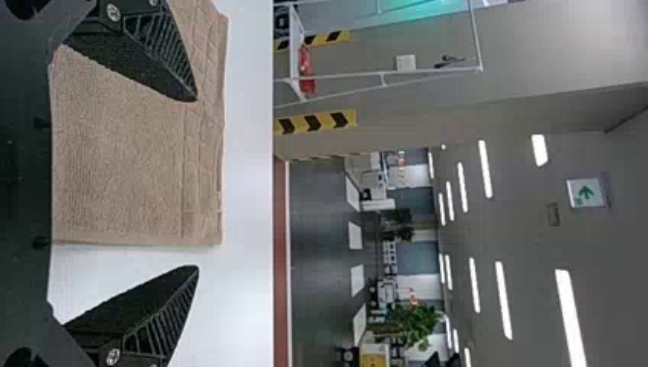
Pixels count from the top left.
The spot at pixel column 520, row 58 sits 206 centimetres from the camera.
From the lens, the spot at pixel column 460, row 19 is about 222 centimetres away.
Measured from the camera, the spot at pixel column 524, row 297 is 470 centimetres away.
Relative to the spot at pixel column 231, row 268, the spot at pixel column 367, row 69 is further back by 182 centimetres.
